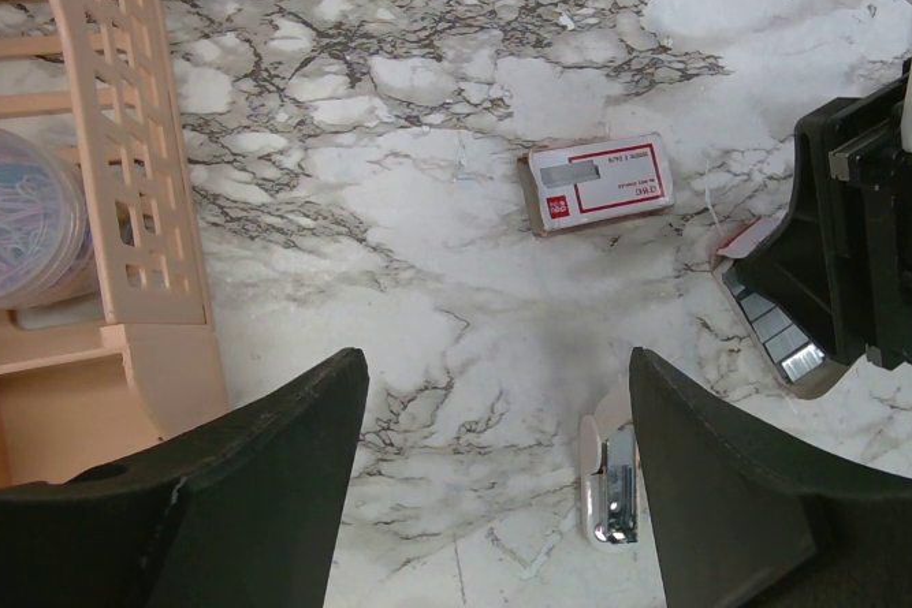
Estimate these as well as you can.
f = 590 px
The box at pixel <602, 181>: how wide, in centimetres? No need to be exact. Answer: around 4 centimetres
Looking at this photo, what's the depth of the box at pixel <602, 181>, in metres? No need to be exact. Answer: around 0.28 metres
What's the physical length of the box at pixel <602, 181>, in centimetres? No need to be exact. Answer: around 7 centimetres
